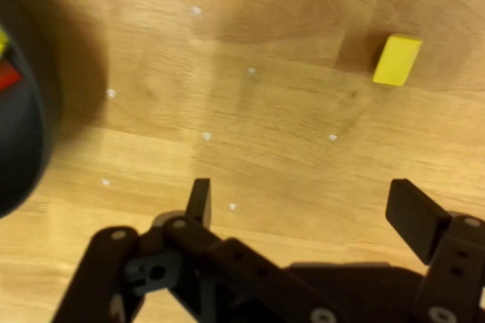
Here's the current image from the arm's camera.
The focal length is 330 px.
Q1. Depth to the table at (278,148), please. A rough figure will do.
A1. It's 25 cm away.

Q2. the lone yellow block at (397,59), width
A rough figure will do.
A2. 2 cm or so.

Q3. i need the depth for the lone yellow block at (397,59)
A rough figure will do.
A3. Somewhere near 20 cm.

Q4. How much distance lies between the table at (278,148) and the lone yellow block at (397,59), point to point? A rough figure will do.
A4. Close to 10 cm.

